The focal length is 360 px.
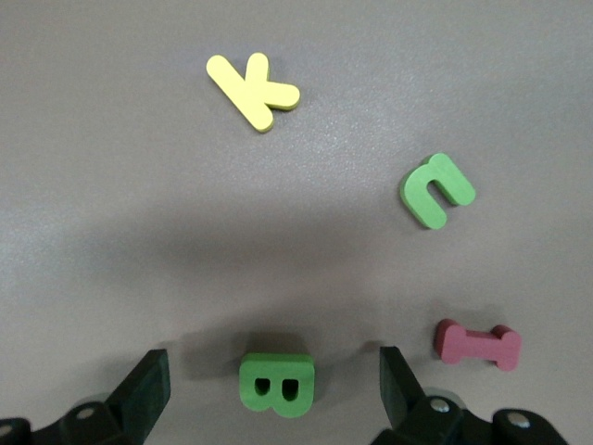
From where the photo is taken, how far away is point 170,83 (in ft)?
0.466

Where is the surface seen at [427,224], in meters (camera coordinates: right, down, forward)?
(0.051, 0.000, 0.141)

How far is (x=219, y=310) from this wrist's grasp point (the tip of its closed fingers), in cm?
3.5

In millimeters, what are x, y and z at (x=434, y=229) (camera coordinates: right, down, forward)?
(54, 2, 141)

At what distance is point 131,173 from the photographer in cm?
14.5

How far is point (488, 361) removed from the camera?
6.01 inches

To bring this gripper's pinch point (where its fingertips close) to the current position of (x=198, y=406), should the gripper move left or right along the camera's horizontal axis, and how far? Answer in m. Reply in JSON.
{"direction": "left", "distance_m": 0.032}

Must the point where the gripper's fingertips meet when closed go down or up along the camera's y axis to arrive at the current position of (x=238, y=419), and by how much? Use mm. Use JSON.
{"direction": "down", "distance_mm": 25}

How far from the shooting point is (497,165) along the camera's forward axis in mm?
145

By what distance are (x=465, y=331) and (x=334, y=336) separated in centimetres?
5.3

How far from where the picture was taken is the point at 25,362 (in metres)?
0.152

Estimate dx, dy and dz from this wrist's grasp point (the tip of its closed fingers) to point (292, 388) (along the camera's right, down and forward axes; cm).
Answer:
(0.8, 1.0, -1.2)

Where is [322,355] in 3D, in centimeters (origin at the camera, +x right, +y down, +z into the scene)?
(1.0, 5.6, 15.2)

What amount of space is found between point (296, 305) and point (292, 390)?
37 millimetres

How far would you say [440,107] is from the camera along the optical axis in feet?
0.469

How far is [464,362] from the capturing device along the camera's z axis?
153mm

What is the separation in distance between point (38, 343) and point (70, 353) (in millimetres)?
14

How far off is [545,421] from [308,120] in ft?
0.403

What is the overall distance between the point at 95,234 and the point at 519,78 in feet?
0.600

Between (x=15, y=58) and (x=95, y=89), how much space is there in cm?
3.3

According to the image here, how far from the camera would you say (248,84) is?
136 millimetres

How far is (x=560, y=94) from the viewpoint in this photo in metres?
0.142
